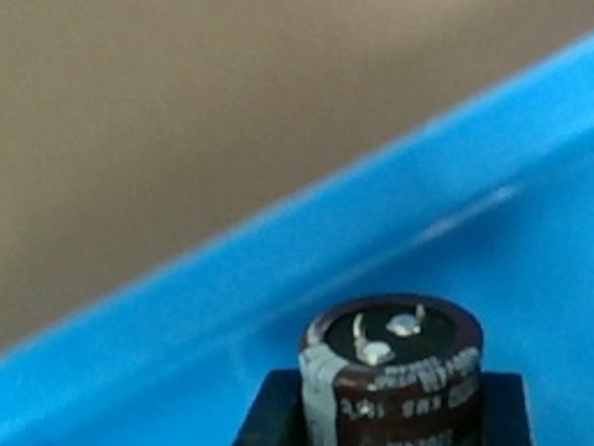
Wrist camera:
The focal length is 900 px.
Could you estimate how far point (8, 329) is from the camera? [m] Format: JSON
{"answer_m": 0.222}
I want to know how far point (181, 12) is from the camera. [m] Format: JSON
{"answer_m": 0.190}
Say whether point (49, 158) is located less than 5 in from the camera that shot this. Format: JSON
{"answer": false}
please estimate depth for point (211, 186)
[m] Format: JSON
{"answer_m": 0.200}
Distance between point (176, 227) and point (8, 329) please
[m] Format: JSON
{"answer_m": 0.048}
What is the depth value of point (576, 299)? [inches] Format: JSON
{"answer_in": 7.3}
